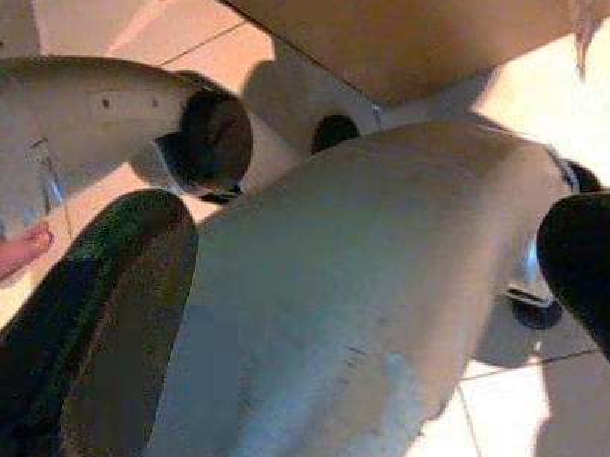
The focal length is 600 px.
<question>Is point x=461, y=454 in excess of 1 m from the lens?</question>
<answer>no</answer>
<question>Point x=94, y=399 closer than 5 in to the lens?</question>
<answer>yes</answer>
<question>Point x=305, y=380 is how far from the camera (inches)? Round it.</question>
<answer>about 5 in</answer>
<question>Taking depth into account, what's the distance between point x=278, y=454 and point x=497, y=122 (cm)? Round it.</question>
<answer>about 57 cm</answer>
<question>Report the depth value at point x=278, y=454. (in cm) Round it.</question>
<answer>about 11 cm</answer>
